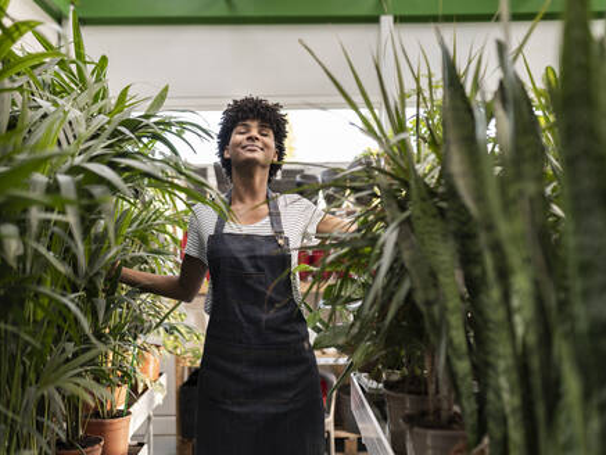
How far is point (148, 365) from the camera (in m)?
1.99
